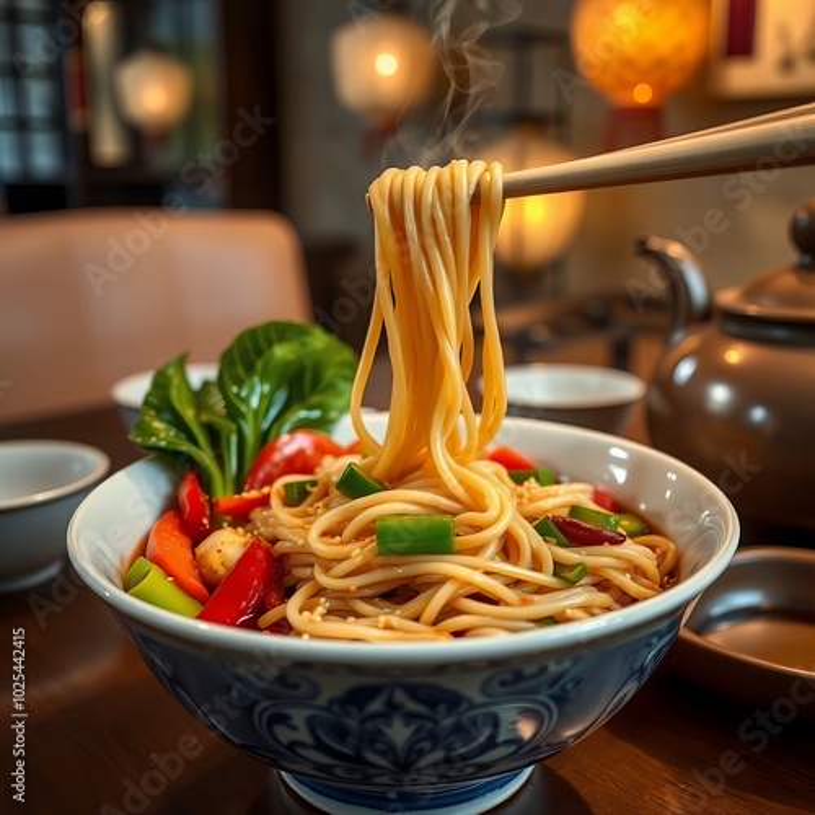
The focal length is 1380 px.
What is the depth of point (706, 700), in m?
0.419
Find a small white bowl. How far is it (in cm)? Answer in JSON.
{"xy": [574, 395], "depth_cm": 66.1}
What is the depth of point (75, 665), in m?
0.446
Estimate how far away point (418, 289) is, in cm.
43.6
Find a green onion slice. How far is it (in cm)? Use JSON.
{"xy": [414, 533], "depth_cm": 40.0}
